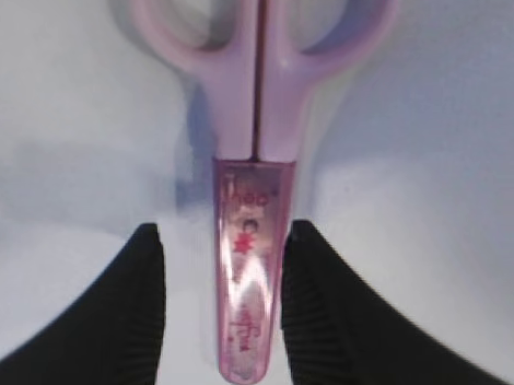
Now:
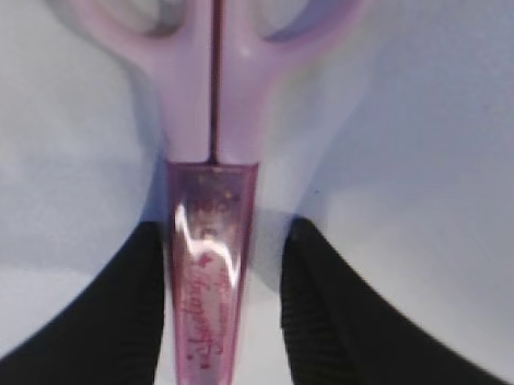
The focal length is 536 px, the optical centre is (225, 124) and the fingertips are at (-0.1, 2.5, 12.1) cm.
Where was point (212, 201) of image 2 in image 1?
[254, 195]
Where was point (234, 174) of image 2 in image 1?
[274, 170]
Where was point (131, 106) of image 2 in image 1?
[183, 110]
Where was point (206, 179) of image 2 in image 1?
[248, 175]
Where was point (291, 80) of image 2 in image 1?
[324, 88]
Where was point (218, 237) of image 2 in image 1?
[258, 227]
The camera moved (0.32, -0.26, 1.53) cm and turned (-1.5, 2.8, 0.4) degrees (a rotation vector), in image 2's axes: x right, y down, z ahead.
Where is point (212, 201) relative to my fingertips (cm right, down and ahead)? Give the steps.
Match in image 1: (254, 195)
Lens distortion: small
With the camera's turn undone = (254, 195) rotated by (1.5, -2.8, -0.4) degrees = (228, 181)
Shift in y = 181 − 201 = -20 px
Pixels from centre = 181 − 124 = 57 px
Depth = (focal length × move down − pixels from centre × move ahead) ÷ shift = (536 × (-0.26) − 57 × 1.53) ÷ (-20) = (-139.36 − 87.21) ÷ (-20) = -226.57 ÷ (-20) = 11.3 cm
Right of the camera = (x − centre x) × depth ÷ focal length = (212 − 225) × 11.3 ÷ 536 = -0.3 cm
Down from the camera = (y − centre y) × depth ÷ focal length = (201 − 124) × 11.3 ÷ 536 = 1.6 cm
Offset = (right, down, depth) − fingertips = (-0.3, 1.6, 11.3) − (-0.1, 2.5, 12.1) = (-0.2, -0.9, -0.8) cm
Between the fingers? maybe
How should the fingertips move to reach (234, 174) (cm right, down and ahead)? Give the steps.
Match in image 1: (274, 170)
Lens distortion: small
With the camera's turn undone = (274, 170) rotated by (1.5, -2.8, -0.4) degrees = (248, 156)
Shift in y = 156 − 174 = -18 px
Pixels from centre = 156 − 124 = 32 px
Depth = (focal length × move down − pixels from centre × move ahead) ÷ shift = (536 × (-0.26) − 32 × 1.53) ÷ (-18) = (-139.36 − 48.96) ÷ (-18) = -188.32 ÷ (-18) = 10.5 cm
Right of the camera = (x − centre x) × depth ÷ focal length = (234 − 225) × 10.5 ÷ 536 = 0.2 cm
Down from the camera = (y − centre y) × depth ÷ focal length = (174 − 124) × 10.5 ÷ 536 = 1.0 cm
Offset = (right, down, depth) − fingertips = (0.2, 1.0, 10.5) − (-0.1, 2.5, 12.1) = (0.3, -1.5, -1.6) cm
Between the fingers? no
